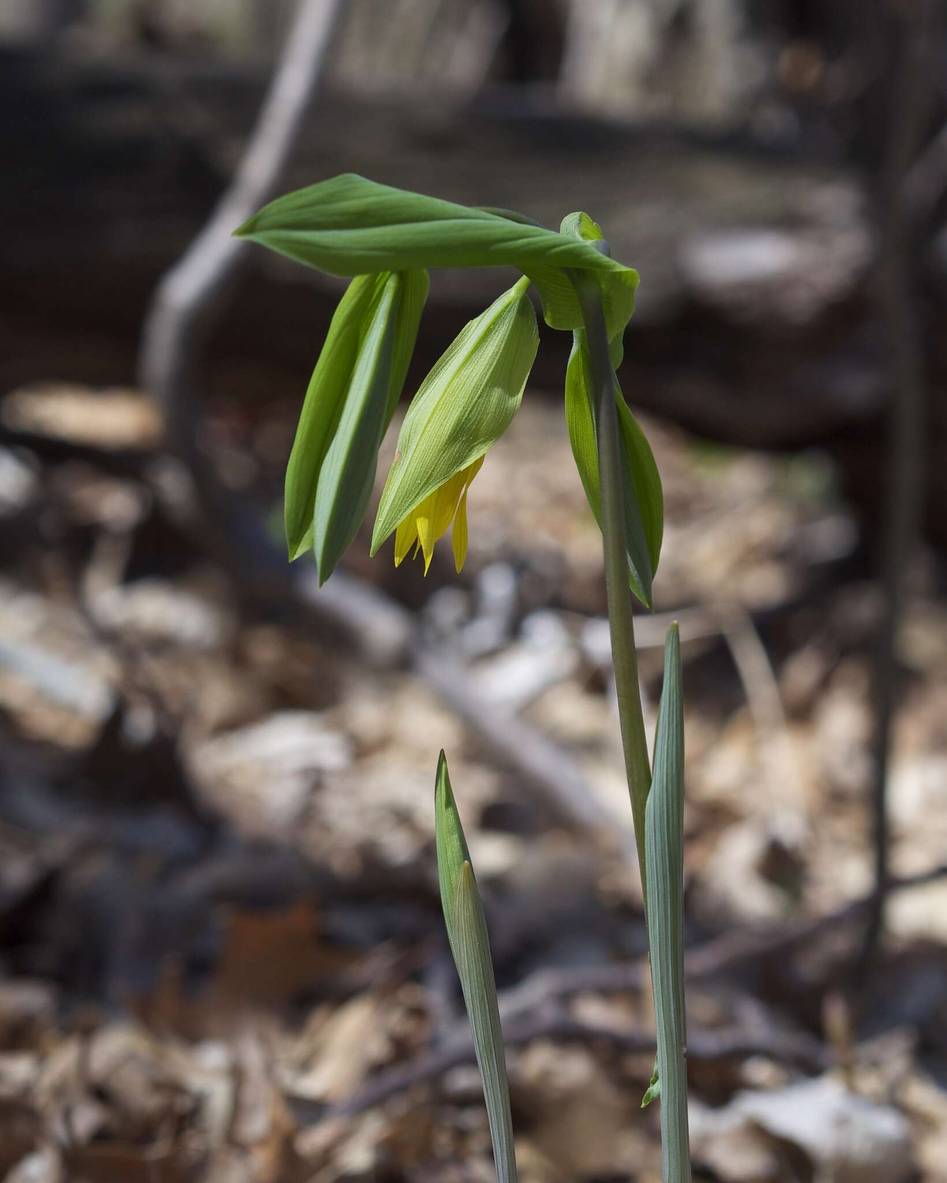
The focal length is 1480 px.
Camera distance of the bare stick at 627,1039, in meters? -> ~0.502 m
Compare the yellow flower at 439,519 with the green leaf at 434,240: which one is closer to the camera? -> The green leaf
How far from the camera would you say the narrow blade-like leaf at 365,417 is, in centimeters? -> ~28.0 cm
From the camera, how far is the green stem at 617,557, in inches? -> ~10.9 in
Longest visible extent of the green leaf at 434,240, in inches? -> ~2.7 in
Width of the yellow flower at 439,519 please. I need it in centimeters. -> ~1.2 cm
